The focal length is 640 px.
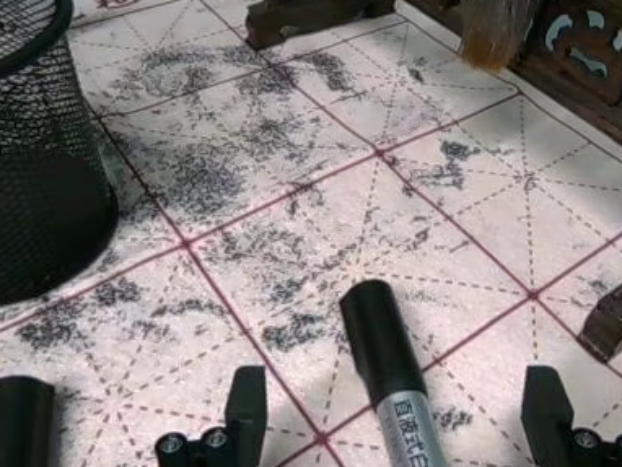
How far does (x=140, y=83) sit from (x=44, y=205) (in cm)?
13.8

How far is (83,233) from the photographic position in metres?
0.258

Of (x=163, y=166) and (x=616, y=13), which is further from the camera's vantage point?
(x=163, y=166)

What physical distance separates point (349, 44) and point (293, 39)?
0.112 ft

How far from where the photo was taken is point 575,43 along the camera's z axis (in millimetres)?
243

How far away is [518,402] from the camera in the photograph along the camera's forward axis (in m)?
0.221

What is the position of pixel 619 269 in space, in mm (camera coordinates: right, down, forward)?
(130, 15, 260)

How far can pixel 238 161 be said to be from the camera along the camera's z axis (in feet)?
1.007

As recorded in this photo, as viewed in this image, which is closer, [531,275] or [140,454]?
[140,454]

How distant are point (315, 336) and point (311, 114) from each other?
5.34 inches

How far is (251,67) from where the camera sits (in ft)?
1.196

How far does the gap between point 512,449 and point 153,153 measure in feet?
0.676

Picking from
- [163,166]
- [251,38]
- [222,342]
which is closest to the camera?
[222,342]

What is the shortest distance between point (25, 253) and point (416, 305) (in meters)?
0.145

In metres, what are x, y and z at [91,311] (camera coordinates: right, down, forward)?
(-0.081, 0.029, 0.250)

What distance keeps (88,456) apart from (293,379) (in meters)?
0.068

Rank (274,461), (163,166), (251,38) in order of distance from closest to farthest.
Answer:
(274,461) < (163,166) < (251,38)

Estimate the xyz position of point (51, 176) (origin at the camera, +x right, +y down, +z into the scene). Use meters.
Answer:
(-0.091, -0.020, 0.232)

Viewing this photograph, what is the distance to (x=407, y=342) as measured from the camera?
8.69 inches

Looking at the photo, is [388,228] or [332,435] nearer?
[332,435]

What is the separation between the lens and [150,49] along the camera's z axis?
0.377 metres

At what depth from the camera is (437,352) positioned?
235 millimetres

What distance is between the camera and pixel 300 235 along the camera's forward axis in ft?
0.904
